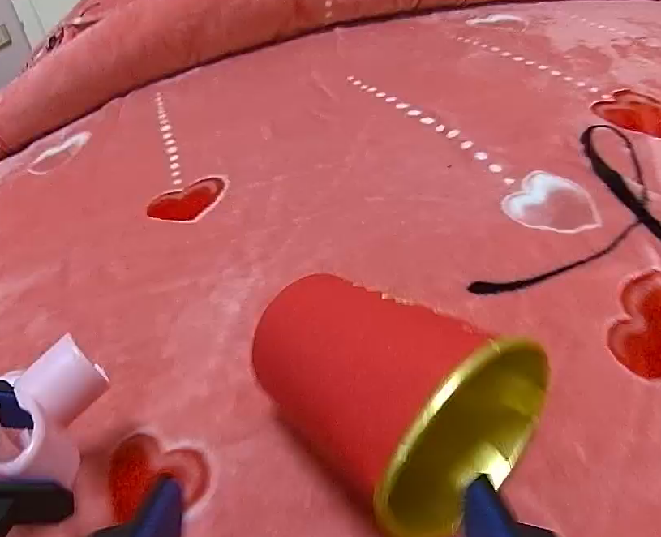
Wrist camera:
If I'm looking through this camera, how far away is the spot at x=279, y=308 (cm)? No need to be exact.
About 16 cm.
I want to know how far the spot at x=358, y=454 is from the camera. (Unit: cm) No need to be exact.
About 11 cm.
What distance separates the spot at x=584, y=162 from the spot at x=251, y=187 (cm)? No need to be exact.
About 22 cm.
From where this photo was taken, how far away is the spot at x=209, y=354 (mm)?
About 219 mm.
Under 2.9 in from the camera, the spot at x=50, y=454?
No.
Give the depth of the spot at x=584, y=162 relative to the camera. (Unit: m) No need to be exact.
About 0.29 m.
